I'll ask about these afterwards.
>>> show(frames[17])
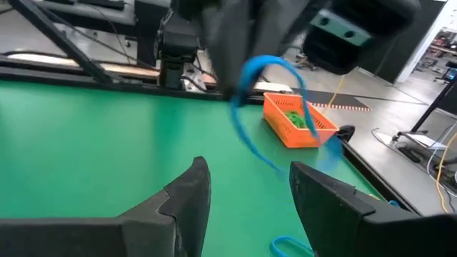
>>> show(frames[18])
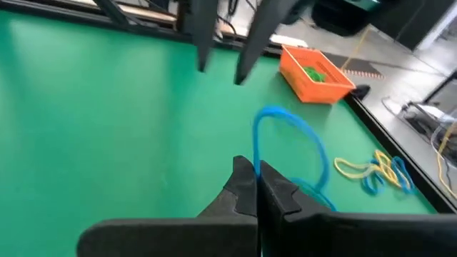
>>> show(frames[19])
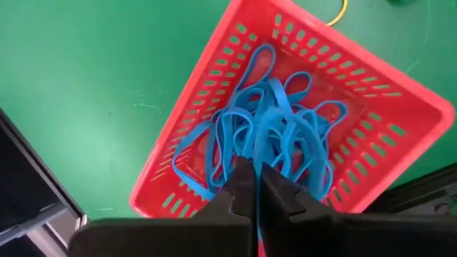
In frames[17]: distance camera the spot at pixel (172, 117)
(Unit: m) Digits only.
0.470

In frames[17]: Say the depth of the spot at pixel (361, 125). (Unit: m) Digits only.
2.856

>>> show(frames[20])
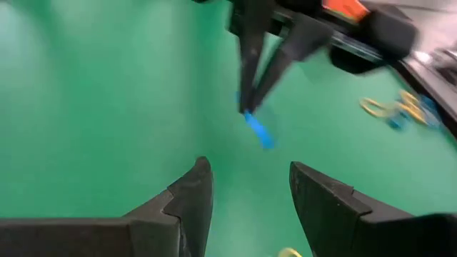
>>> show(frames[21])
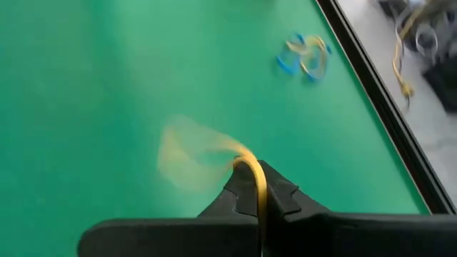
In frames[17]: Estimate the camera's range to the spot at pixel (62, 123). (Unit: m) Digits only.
0.373

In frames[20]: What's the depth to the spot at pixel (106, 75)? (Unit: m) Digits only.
0.311

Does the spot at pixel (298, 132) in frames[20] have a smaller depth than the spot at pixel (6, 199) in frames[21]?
no

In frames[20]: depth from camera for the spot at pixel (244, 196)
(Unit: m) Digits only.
0.249

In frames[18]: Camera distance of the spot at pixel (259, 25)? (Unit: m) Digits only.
0.117

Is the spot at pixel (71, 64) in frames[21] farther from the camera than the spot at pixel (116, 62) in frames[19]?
yes

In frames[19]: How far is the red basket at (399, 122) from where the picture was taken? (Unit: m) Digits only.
0.121

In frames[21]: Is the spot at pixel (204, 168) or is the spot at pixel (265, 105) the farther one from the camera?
spot at pixel (265, 105)

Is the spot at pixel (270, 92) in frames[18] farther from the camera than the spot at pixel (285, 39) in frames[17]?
yes

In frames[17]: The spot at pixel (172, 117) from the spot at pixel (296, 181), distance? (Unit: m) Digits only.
0.403

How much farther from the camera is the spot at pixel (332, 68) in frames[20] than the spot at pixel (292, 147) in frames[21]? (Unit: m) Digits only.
0.170

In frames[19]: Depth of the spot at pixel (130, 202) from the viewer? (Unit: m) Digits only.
0.153

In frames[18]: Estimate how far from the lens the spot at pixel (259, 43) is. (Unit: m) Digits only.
0.119

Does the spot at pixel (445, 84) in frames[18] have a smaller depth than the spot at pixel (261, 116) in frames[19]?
no

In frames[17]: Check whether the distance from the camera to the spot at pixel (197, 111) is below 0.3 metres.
no

